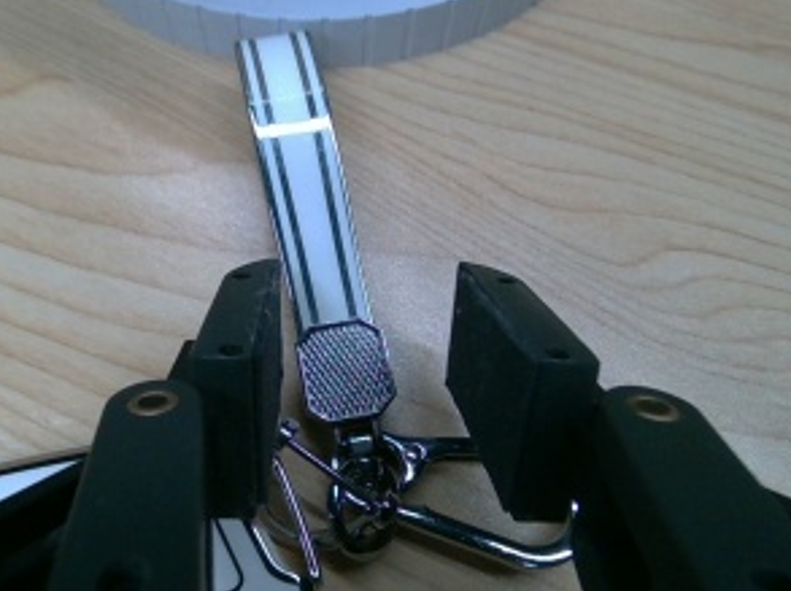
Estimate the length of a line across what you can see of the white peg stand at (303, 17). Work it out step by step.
Actual span ≈ 10.1 cm
Endpoints: (125, 17), (514, 17)
Span in the image = 514 - 125 = 389 px
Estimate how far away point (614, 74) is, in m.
0.148
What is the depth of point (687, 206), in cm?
13.3
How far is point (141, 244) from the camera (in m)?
0.130
